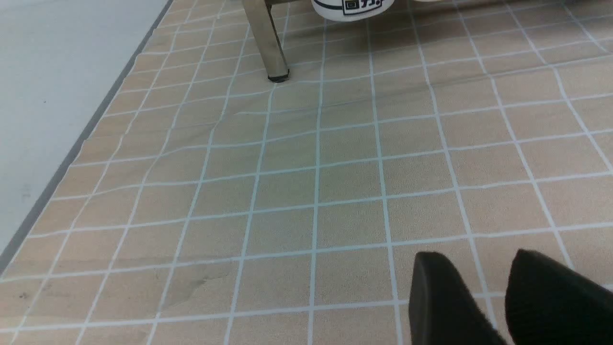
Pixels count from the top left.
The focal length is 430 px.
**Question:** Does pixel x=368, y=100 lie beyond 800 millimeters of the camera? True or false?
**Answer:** False.

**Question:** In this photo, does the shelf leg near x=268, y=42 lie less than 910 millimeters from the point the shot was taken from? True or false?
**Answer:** True.

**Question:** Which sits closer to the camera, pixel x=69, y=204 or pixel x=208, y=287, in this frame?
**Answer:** Pixel x=208, y=287.

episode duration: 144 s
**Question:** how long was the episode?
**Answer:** The episode was 144 s long.

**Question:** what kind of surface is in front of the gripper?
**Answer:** beige tiled floor

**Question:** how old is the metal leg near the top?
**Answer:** Can't tell its age from a photo.

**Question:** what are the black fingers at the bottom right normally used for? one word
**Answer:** gripping

